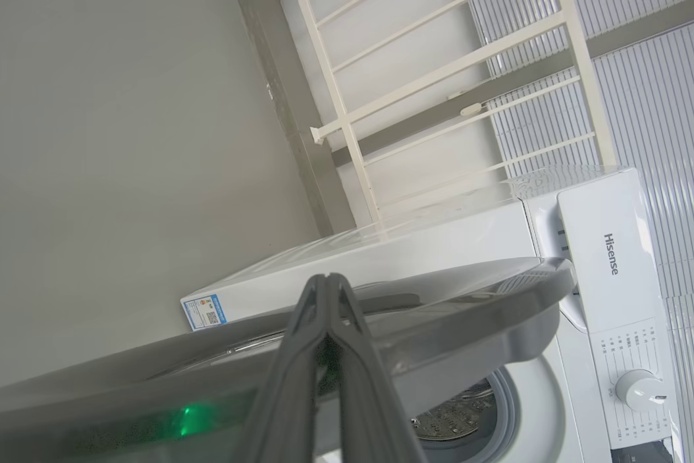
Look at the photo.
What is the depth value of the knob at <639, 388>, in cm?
Approximately 35.3 cm.
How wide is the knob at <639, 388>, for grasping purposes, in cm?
Approximately 5.3 cm.
